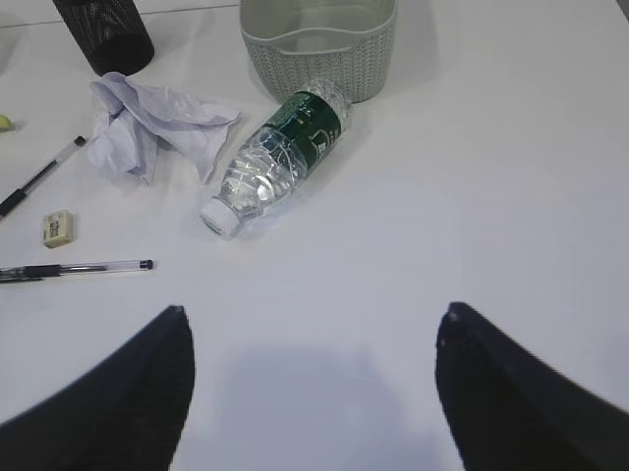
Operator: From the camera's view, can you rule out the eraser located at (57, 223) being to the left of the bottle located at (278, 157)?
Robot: No.
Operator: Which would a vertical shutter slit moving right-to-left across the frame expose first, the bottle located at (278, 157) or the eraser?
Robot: The bottle.
